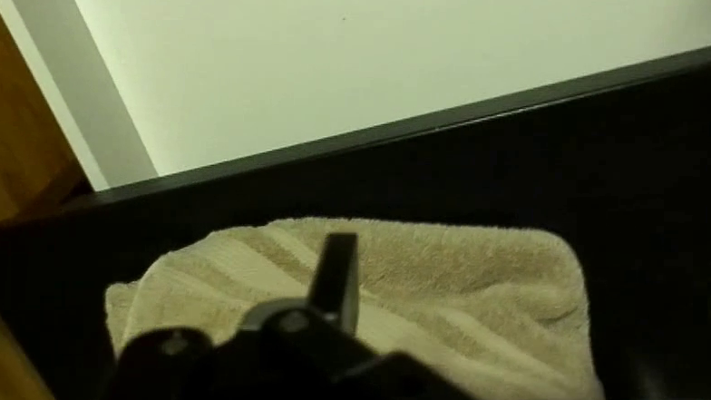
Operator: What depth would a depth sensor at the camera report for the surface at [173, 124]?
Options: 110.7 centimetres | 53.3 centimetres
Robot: 53.3 centimetres
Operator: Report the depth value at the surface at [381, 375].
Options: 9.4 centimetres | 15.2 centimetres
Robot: 9.4 centimetres
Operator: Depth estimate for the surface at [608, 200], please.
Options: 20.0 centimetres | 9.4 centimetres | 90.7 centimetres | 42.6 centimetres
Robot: 42.6 centimetres
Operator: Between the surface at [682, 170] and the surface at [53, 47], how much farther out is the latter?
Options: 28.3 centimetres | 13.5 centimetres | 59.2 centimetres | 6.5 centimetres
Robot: 6.5 centimetres
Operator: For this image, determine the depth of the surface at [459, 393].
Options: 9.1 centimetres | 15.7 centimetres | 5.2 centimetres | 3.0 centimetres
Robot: 9.1 centimetres
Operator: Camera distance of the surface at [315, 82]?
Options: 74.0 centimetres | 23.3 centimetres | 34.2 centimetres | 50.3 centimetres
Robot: 50.3 centimetres
